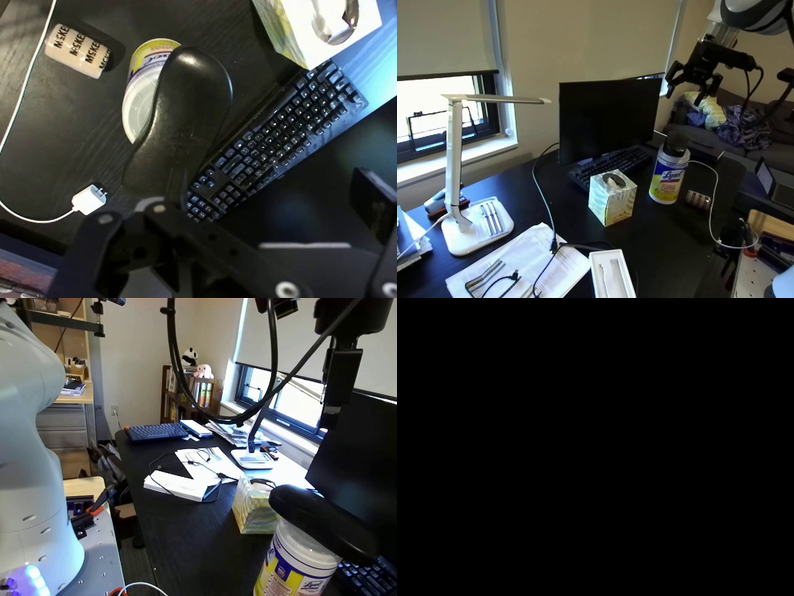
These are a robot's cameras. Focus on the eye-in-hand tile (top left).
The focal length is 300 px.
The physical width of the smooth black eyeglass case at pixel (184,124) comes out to 6.3 cm.
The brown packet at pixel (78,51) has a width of 5.1 cm.
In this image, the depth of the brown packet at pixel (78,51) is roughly 42.8 cm.
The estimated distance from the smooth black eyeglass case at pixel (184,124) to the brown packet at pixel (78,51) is 24.7 cm.
